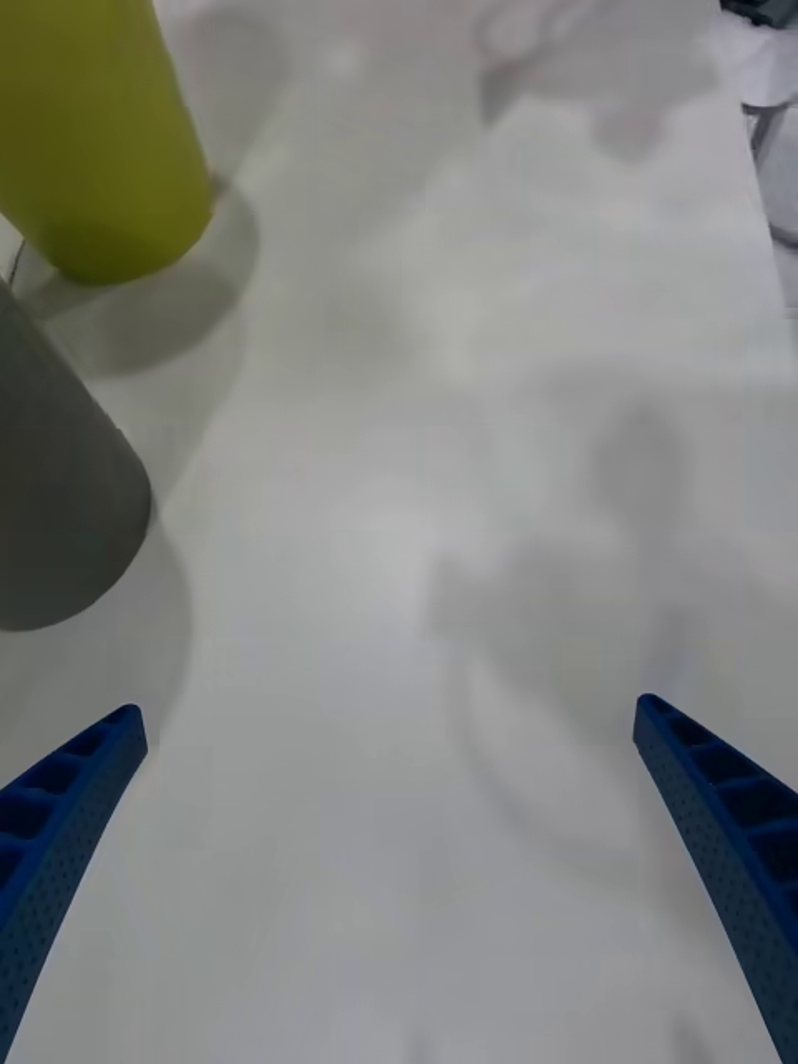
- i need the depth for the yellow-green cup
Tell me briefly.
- I'd estimate 443 millimeters.
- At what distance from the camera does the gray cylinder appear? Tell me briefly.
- Somewhere near 359 millimeters.
